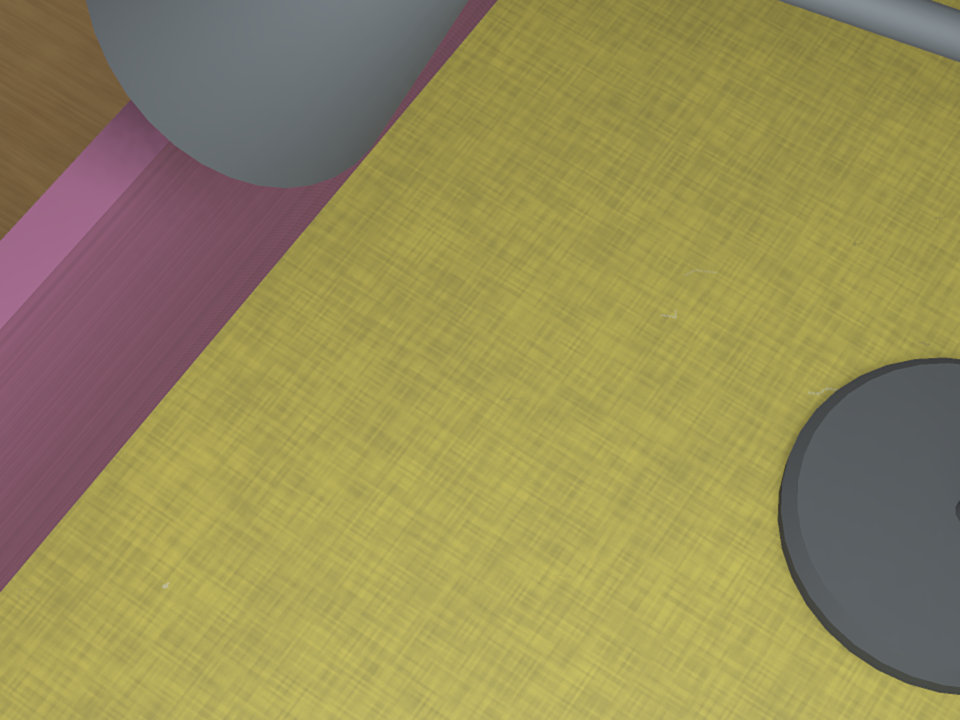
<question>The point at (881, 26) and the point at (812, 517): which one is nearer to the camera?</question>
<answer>The point at (881, 26).</answer>
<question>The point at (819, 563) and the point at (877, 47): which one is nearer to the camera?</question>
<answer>The point at (819, 563).</answer>
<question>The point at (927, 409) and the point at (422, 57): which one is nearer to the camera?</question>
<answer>The point at (422, 57).</answer>
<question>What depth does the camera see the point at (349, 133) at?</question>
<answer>Approximately 523 mm.</answer>
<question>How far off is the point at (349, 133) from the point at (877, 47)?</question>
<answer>Approximately 376 mm.</answer>
